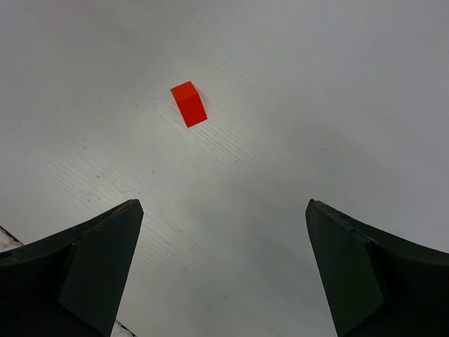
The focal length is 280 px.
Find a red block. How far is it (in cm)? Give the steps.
Location: (186, 95)
Opposite edges: (181, 84), (198, 122)
Size in pixels = √((198 − 181)² + (122 − 84)²) = 42 px
Physical size ≈ 4.7 cm
Depth = focal length × physical size / size in pixels = 280 × 4.7 / 42 = 31.3 cm
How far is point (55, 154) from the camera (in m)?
0.301
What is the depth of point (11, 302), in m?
0.060
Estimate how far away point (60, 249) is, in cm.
7.9
